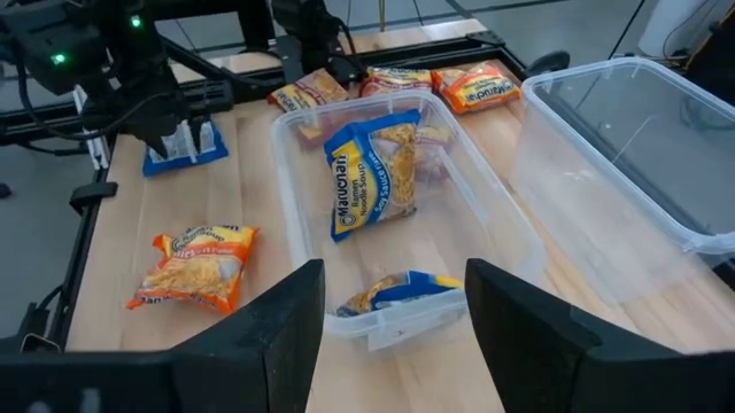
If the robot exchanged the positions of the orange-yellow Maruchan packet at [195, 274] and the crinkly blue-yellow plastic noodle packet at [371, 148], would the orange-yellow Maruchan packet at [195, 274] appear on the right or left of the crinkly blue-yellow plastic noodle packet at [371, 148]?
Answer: right
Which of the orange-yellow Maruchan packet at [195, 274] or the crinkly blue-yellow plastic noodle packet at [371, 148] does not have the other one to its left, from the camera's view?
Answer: the orange-yellow Maruchan packet
